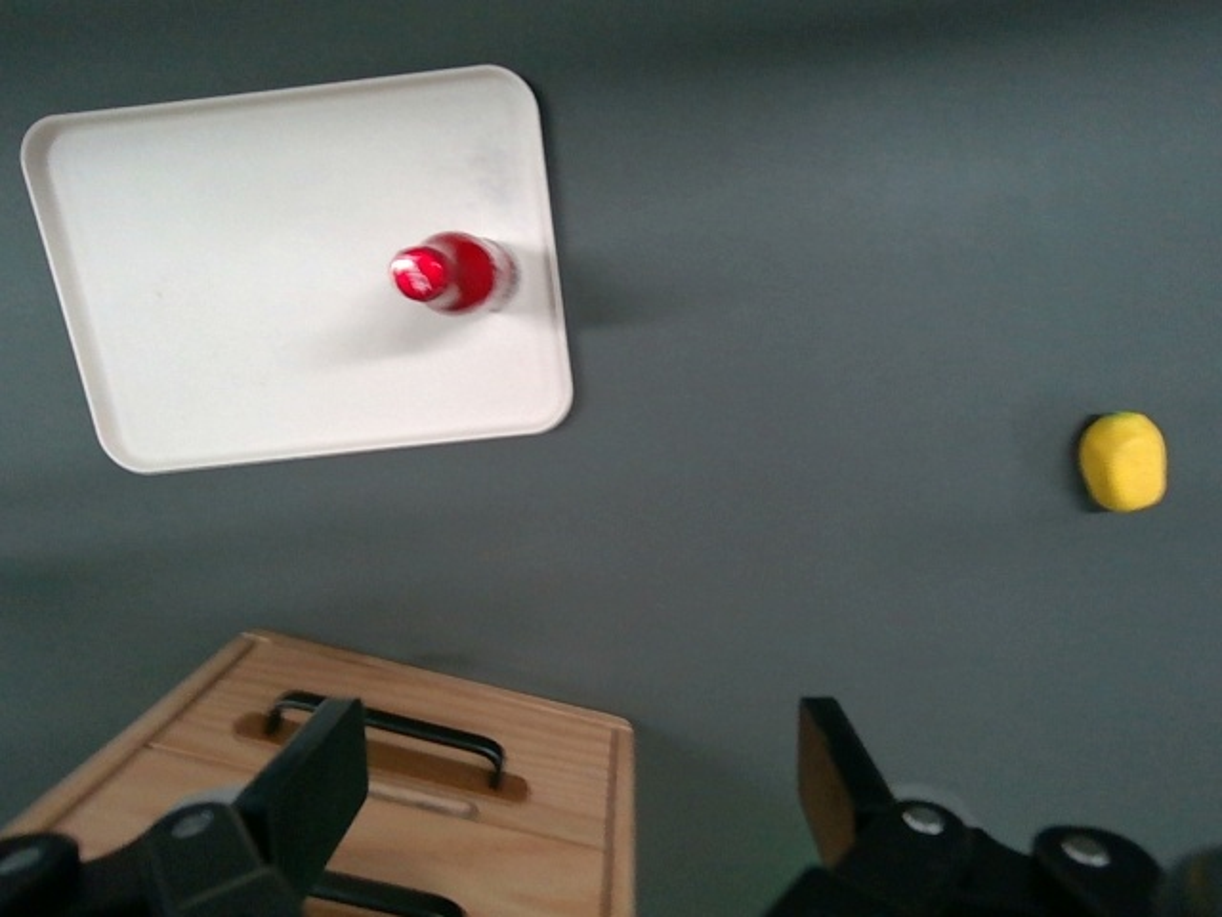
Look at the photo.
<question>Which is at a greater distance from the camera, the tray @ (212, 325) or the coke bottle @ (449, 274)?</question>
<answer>tray</answer>
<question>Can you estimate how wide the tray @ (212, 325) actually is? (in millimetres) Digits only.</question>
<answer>271</answer>
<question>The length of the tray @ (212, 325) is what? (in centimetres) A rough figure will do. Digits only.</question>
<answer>38</answer>
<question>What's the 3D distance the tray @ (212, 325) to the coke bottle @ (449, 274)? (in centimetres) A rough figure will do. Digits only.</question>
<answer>29</answer>
